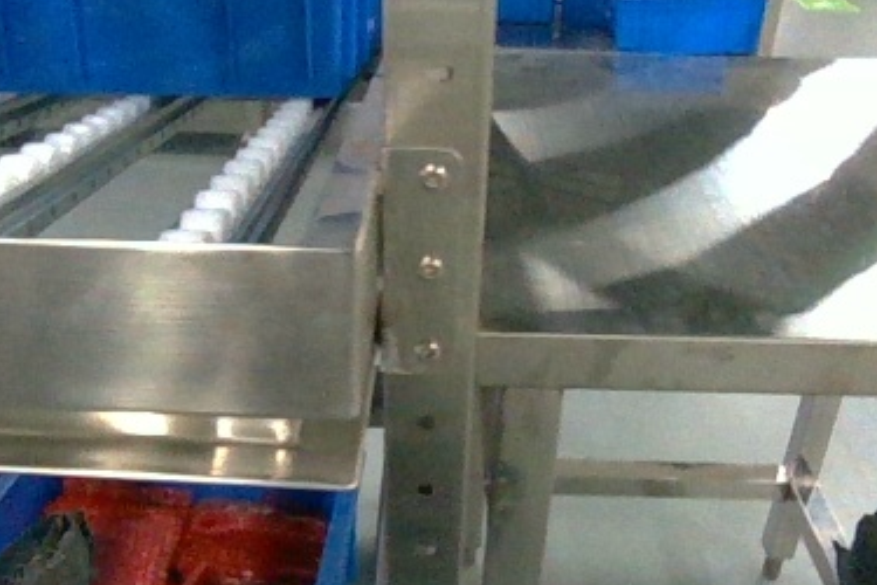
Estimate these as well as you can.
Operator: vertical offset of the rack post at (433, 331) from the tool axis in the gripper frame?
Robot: down: 0.181 meters
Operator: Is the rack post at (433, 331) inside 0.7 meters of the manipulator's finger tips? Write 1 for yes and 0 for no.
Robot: 1
